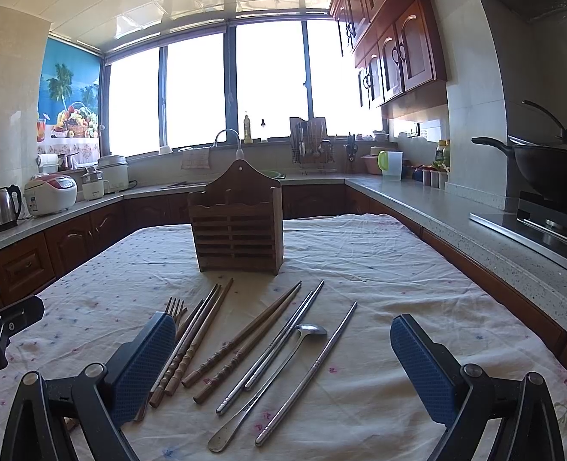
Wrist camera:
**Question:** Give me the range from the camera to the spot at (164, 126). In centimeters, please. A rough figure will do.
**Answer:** It's roughly 211 centimeters from the lens.

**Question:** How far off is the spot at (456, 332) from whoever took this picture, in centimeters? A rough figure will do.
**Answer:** About 24 centimeters.

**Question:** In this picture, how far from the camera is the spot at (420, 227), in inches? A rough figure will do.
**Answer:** Somewhere near 24 inches.

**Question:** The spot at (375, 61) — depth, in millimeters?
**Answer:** The spot at (375, 61) sits about 1406 millimeters away.

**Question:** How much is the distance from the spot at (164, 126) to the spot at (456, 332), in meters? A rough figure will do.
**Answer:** Roughly 2.51 meters.

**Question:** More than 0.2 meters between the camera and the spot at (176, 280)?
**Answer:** yep

